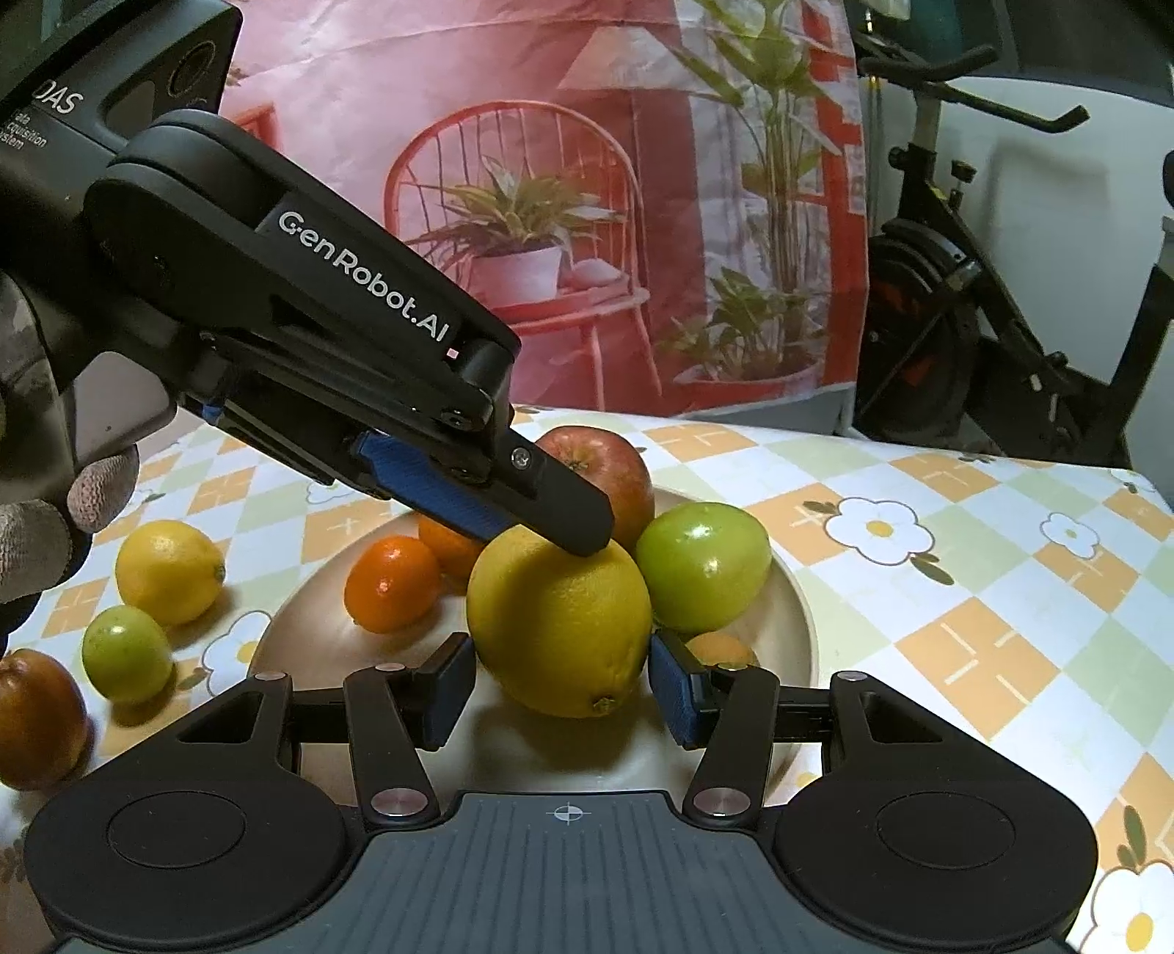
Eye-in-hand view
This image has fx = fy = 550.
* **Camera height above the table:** 149 millimetres.
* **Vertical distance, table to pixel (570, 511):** 77 millimetres.
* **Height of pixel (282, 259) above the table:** 149 millimetres.
